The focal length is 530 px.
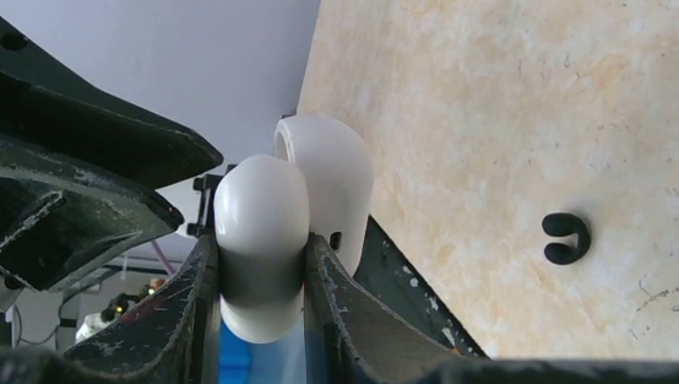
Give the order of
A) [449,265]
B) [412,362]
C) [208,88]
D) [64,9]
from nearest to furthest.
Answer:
[412,362]
[449,265]
[64,9]
[208,88]

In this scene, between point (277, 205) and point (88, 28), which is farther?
point (88, 28)

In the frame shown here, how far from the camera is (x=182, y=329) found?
0.274 feet

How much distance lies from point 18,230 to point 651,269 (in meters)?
0.25

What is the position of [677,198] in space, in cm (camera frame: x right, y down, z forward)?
(14.2, 0.2, 23.9)

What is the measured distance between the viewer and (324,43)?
71.9cm

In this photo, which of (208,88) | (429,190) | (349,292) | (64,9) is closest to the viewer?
(349,292)

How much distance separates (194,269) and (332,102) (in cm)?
56.5

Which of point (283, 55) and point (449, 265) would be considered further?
point (283, 55)

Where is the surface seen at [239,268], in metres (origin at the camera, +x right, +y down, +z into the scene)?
(-0.025, 0.019, 0.128)

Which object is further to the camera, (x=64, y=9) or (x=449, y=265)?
(x=64, y=9)

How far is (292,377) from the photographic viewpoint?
2.145ft

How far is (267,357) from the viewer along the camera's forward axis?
762 mm

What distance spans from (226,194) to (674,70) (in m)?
0.22

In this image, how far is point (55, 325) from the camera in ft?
2.82

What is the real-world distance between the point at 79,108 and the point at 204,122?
2.281 ft

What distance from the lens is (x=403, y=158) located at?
47.2cm

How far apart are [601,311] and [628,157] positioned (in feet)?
0.24

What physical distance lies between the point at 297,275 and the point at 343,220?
0.02m

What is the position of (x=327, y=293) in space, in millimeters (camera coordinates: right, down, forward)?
(-3, 20, 105)

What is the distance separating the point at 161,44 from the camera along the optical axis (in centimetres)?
76.1

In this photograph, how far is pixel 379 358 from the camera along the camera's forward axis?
0.244 ft

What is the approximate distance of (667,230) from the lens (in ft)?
0.79
